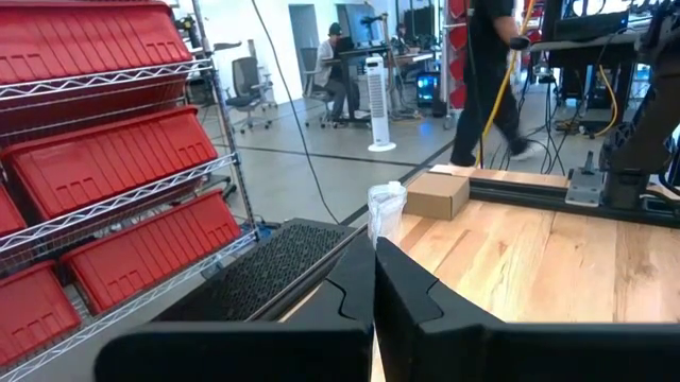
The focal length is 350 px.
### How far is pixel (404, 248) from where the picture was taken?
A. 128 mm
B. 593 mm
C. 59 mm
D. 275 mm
B

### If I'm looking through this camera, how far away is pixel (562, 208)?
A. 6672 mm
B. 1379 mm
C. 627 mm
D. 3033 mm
C

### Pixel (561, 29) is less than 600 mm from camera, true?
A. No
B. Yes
A

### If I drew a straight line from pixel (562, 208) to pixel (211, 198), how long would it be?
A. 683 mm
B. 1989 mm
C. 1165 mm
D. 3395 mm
C

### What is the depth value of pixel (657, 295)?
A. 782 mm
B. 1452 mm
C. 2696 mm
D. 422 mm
D

